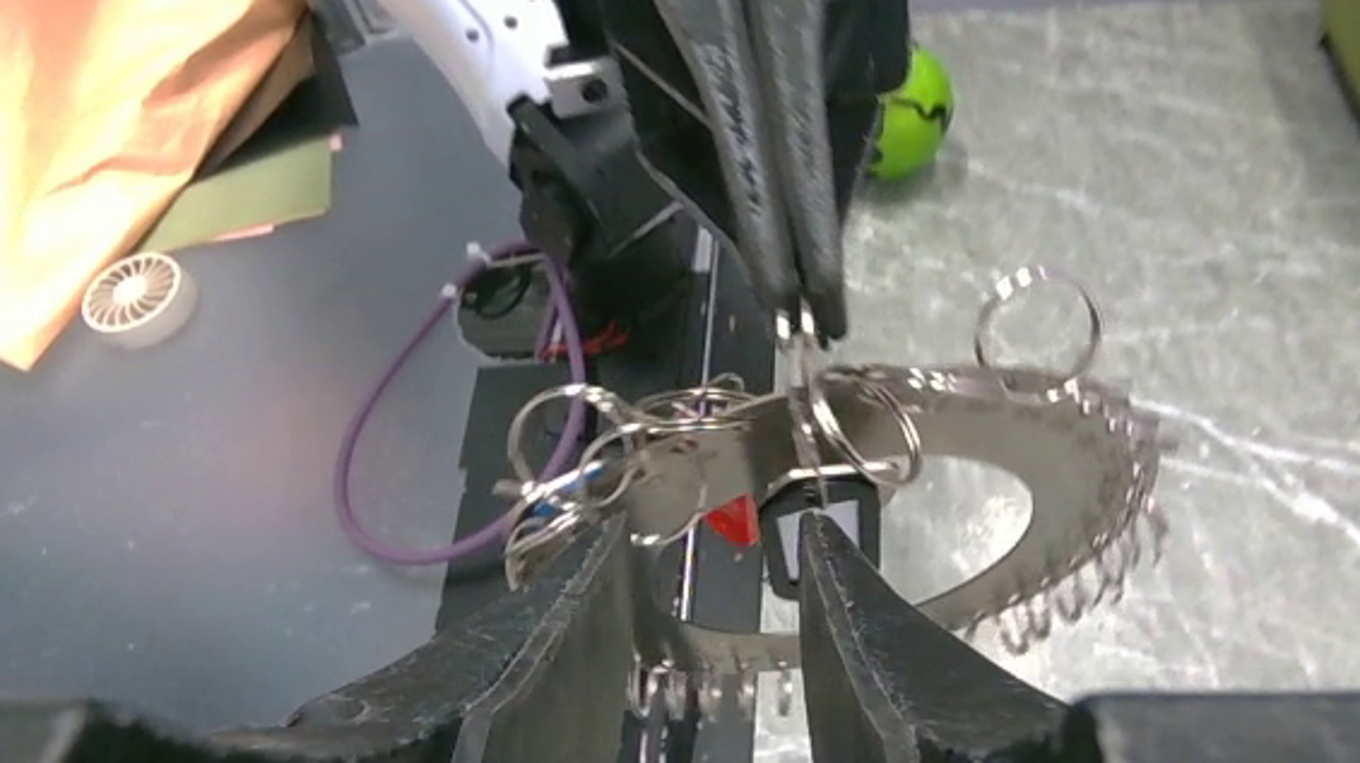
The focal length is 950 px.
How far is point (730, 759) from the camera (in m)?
0.41
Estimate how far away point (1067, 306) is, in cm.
52.3
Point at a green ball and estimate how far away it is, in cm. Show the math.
Position in the image: (920, 109)
Edges: (887, 182), (936, 59)
Size in the image = sqrt((936 - 887)^2 + (182 - 59)^2) = 132 px
Physical size ≈ 7.3 cm
Depth = focal length * physical size / size in the image = 950 * 7.3 / 132 = 52.5 cm
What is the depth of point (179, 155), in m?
0.64
